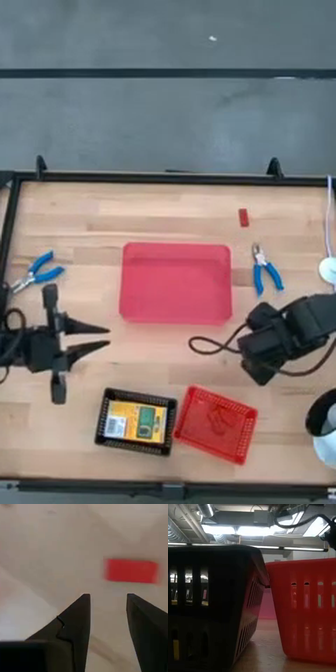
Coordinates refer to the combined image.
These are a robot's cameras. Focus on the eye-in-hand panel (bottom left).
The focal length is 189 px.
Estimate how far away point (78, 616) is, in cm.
7.6
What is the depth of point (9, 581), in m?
0.178
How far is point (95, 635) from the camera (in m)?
0.201
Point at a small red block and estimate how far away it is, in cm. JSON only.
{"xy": [131, 570], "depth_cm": 17.6}
